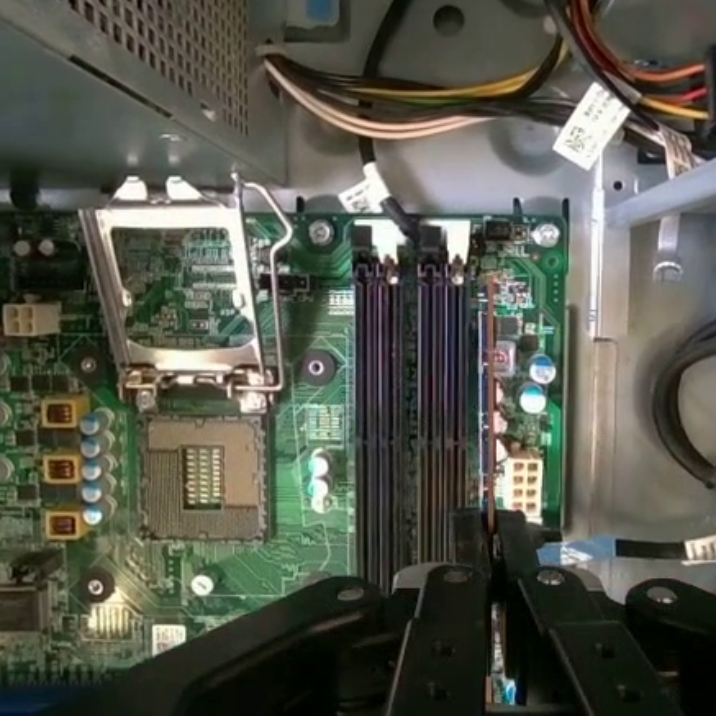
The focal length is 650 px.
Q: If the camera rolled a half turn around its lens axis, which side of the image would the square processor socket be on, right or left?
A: Right
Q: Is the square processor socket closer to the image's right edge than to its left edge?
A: No
